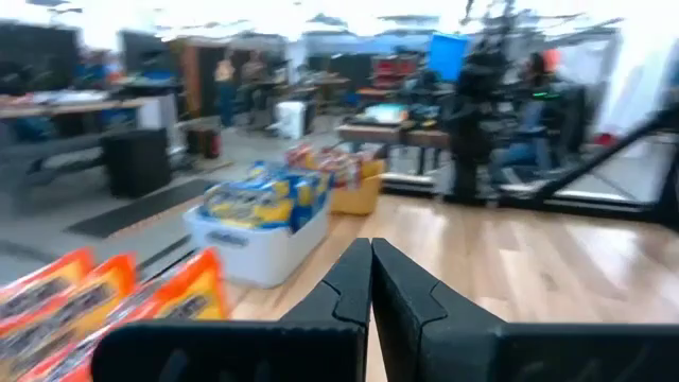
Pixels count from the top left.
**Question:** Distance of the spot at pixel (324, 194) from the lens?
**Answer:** about 53.4 cm

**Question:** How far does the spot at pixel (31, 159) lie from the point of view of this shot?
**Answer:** about 269.1 cm

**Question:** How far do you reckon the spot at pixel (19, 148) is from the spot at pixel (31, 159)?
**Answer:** about 11.1 cm

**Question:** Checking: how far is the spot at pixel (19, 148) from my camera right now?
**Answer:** about 262.1 cm

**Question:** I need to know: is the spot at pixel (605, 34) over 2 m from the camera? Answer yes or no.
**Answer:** yes

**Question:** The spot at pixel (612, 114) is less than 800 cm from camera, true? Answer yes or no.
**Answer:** yes

